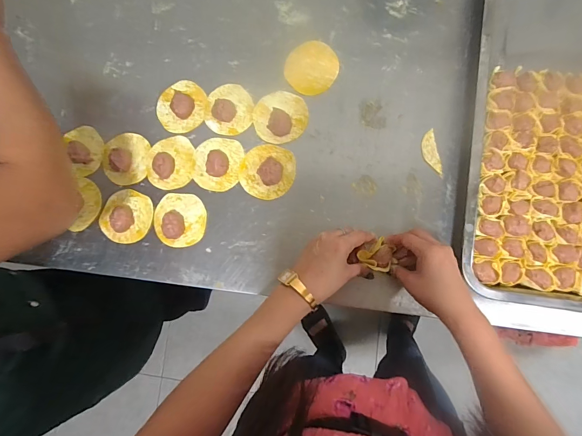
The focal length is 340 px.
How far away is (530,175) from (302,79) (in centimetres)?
33.8

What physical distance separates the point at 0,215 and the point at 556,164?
0.613 meters

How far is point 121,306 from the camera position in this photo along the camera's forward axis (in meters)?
0.601

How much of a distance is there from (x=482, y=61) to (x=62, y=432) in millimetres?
1884

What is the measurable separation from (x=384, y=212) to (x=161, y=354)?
3.577ft

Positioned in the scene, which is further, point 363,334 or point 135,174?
point 363,334

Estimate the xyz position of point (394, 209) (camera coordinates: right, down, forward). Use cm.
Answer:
(14.8, -1.2, 47.6)

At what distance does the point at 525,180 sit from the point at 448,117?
131 mm

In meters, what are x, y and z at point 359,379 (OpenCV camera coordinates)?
(0.078, 0.184, 0.382)

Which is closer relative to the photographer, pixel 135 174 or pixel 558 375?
pixel 135 174

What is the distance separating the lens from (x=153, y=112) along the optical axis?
21.26 inches

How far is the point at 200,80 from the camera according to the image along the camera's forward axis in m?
0.534

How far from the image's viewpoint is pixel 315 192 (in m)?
0.492

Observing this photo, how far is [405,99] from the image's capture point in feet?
1.616

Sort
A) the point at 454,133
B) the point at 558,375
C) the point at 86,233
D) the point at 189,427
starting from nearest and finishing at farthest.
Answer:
the point at 189,427 < the point at 454,133 < the point at 86,233 < the point at 558,375

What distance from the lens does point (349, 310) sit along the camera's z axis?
128.9 cm

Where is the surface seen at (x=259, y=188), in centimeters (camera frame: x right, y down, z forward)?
(-4.6, -4.5, 50.0)

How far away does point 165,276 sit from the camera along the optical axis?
50.4 cm

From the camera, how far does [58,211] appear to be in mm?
359

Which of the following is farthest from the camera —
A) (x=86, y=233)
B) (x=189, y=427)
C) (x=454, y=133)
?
(x=86, y=233)

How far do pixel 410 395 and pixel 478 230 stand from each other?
22.0 centimetres

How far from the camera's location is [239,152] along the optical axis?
0.509 m

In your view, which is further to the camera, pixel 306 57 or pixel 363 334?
pixel 363 334
